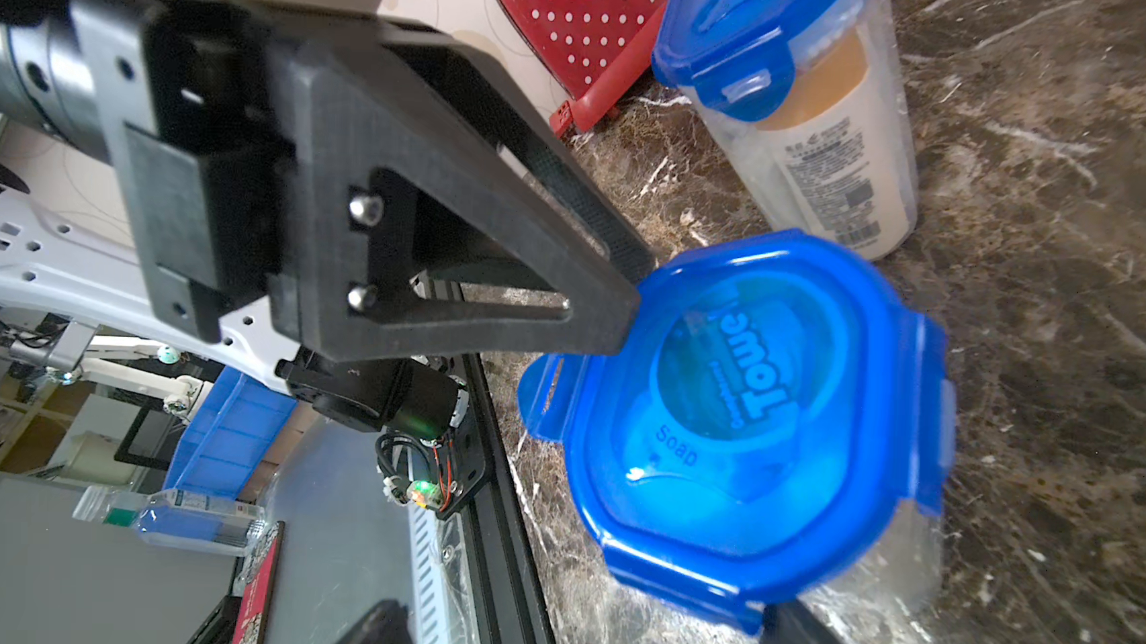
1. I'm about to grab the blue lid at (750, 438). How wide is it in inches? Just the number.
3.3
